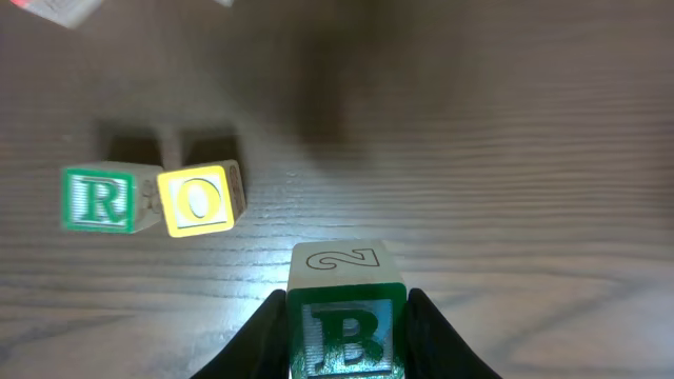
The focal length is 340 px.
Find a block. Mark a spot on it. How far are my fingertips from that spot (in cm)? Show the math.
Where the fingertips would meet: pixel (336, 310), depth ≈ 9.5 cm
Block: pixel (348, 293), depth ≈ 7.8 cm
Ahead = object depth - fingertip depth = 7.8 - 9.5 = -1.7 cm
Right of the fingertips ≈ 0.3 cm
Down from the fingertips ≈ -1.0 cm
Total distance = √(ahead² + right² + down²) = √((-1.7)² + 0.3² + (-1.0)²) = 2.0 cm
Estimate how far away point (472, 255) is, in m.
0.199
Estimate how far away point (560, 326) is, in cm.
21.2
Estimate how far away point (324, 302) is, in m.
0.078
